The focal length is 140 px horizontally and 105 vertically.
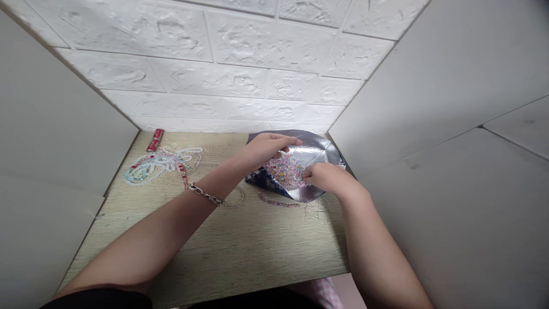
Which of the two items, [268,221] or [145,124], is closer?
[268,221]

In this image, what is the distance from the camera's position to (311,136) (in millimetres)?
337

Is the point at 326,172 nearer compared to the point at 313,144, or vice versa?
the point at 326,172

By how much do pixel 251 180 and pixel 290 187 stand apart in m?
0.084

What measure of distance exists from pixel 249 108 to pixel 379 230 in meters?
0.378

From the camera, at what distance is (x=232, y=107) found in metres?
0.324

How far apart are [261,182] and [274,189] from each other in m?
0.032

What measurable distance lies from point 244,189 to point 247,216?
6.6 centimetres

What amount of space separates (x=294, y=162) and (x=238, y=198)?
0.563 feet

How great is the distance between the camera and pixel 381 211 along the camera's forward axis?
264 millimetres

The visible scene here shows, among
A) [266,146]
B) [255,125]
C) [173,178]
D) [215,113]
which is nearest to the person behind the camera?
[266,146]

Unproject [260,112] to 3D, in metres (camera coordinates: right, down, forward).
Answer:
(-0.030, -0.143, 0.344)

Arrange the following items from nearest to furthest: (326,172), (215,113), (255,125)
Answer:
(326,172), (215,113), (255,125)

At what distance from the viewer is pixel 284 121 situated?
0.384 metres

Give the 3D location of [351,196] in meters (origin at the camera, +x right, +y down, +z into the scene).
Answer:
(0.114, 0.078, 0.197)

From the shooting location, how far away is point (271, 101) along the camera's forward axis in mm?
320

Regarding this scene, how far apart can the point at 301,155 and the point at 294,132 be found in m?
0.084

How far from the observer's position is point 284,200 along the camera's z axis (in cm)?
27.4

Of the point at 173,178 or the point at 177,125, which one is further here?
the point at 177,125

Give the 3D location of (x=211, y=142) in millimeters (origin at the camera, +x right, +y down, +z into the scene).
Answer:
(-161, -43, 359)

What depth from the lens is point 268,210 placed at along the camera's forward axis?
25.7 centimetres

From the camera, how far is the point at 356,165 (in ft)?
1.040

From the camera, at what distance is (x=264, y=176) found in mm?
259
